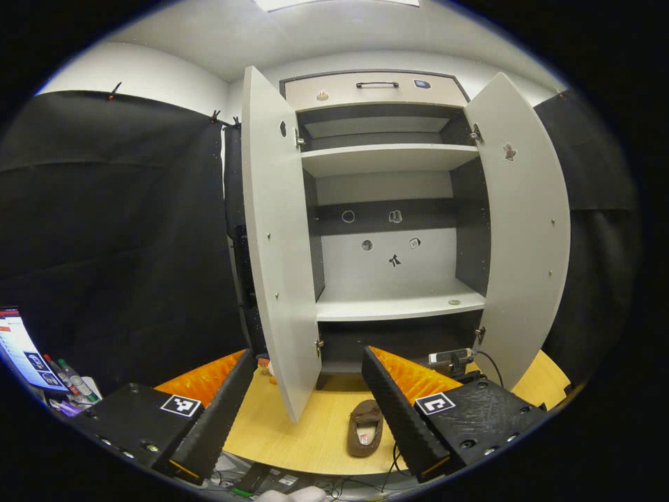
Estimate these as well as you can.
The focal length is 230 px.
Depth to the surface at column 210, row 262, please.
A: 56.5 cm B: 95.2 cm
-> B: 95.2 cm
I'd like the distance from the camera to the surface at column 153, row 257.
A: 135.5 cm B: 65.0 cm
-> B: 65.0 cm
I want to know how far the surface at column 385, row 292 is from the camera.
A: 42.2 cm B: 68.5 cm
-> B: 68.5 cm
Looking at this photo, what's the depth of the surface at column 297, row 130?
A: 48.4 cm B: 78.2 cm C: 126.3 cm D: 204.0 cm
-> A: 48.4 cm
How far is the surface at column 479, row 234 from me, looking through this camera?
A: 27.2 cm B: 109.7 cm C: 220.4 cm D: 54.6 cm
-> D: 54.6 cm
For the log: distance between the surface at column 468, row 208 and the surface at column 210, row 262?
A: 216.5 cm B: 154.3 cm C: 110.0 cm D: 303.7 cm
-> C: 110.0 cm
